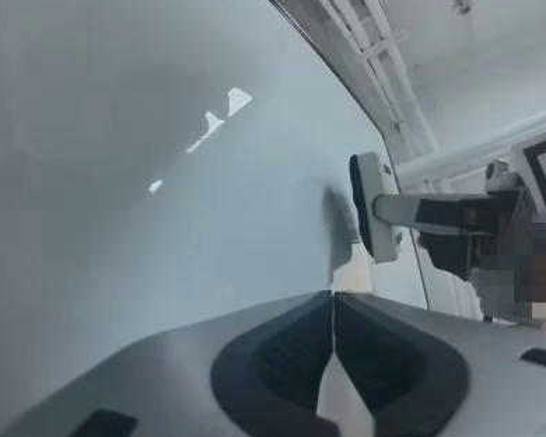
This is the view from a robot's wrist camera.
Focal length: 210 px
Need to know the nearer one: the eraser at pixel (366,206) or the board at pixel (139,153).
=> The board sits closer.
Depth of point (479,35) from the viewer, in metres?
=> Estimated at 1.072 m.
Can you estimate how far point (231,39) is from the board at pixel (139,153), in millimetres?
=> Just about 149 mm.
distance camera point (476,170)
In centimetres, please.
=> Point (476,170) sits about 143.6 cm away.
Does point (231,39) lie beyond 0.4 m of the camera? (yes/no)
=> no
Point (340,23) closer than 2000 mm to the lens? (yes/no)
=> yes
